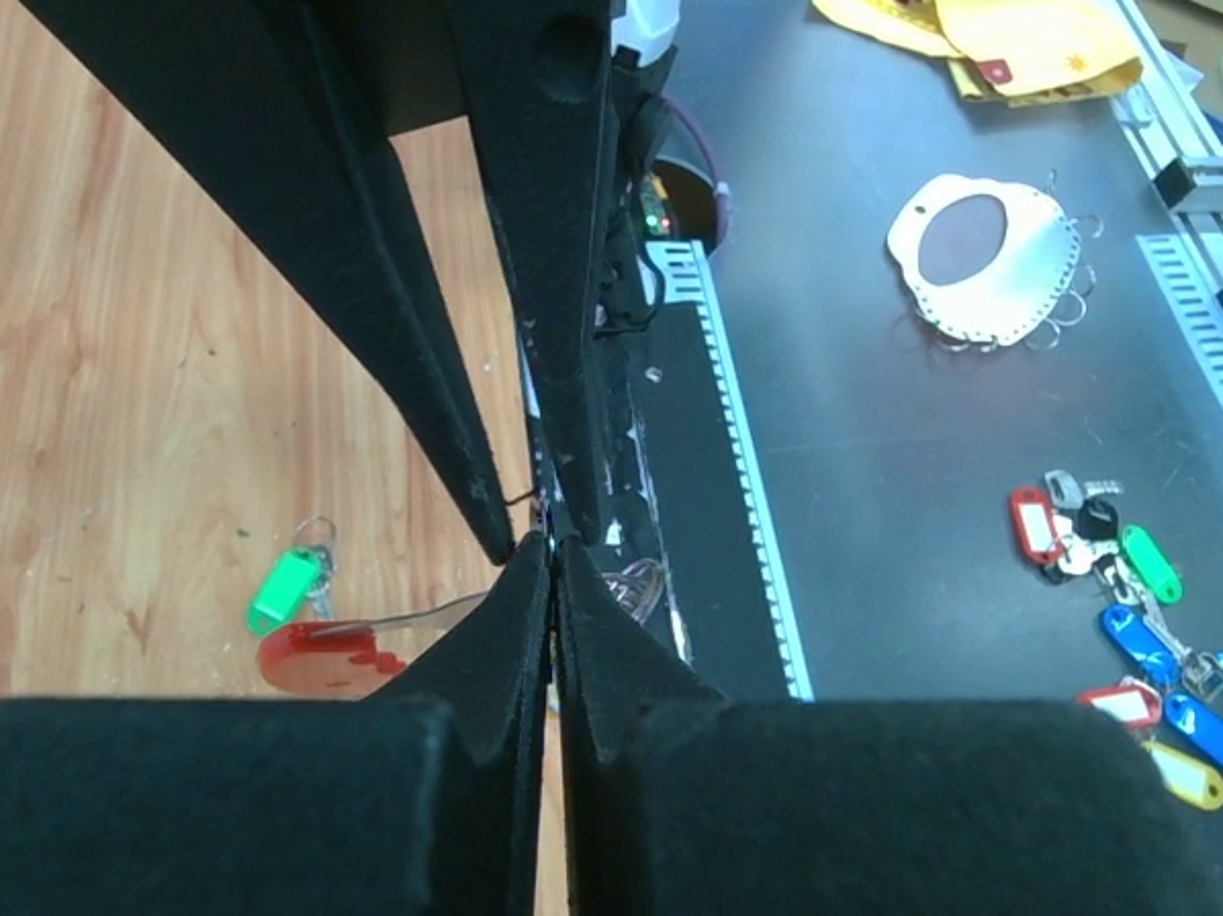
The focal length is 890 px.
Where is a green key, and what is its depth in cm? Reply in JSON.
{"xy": [301, 569], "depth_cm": 45.0}
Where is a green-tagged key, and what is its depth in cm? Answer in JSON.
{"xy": [1150, 567], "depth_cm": 51.1}
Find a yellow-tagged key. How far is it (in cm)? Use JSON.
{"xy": [1193, 777], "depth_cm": 46.0}
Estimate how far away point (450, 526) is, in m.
0.478
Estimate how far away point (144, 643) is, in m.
0.429
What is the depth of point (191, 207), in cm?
55.0
